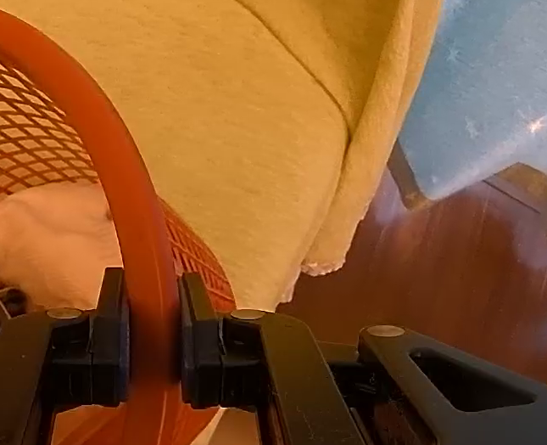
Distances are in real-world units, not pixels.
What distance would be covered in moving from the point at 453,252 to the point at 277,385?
875 millimetres

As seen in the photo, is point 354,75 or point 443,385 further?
point 354,75

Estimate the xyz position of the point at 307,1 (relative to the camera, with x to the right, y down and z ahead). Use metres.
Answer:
(0.026, -0.149, 0.414)

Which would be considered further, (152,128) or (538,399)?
(152,128)

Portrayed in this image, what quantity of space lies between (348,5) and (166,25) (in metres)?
0.126

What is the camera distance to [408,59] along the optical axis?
0.408 metres

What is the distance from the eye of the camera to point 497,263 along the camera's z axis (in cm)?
92.9

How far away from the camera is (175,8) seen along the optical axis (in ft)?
1.384

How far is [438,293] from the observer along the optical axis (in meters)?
0.889

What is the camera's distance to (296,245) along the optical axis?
0.419 metres

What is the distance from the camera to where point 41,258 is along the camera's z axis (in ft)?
0.787

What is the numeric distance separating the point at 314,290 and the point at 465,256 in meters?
0.247

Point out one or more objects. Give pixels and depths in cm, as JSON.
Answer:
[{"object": "wooden floor", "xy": [476, 276], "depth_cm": 91.4}, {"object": "white wad", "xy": [51, 235], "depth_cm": 23.9}]

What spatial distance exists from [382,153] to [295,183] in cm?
10.3

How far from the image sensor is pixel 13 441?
0.199 feet

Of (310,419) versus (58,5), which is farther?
(58,5)

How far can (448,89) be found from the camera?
2.218ft

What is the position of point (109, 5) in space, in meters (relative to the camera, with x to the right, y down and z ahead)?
(-0.111, -0.149, 0.406)
